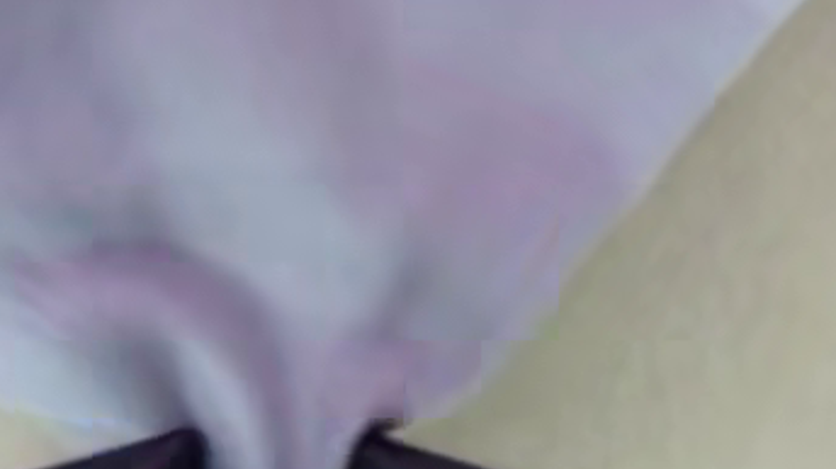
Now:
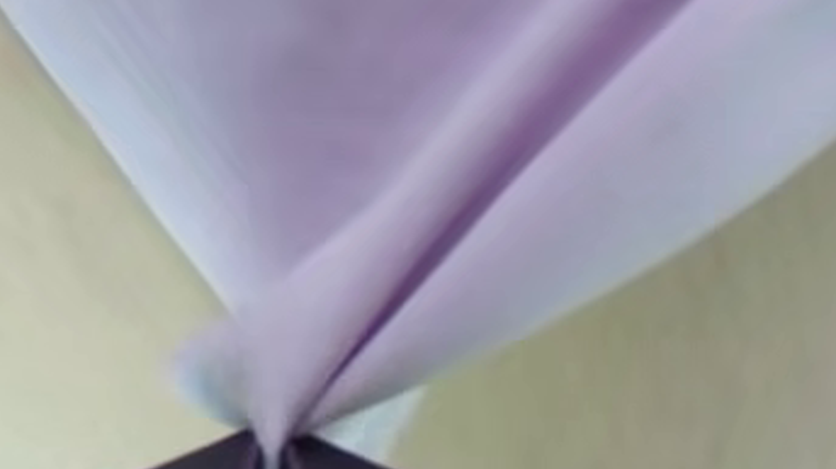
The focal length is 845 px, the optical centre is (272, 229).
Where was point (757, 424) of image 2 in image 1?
[642, 214]
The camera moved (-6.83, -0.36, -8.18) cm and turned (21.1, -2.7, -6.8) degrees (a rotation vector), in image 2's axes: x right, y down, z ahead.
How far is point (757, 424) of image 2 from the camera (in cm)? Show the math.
In image 1: (642, 214)
Lens distortion: too large to triangulate
Depth ≈ 19.3 cm
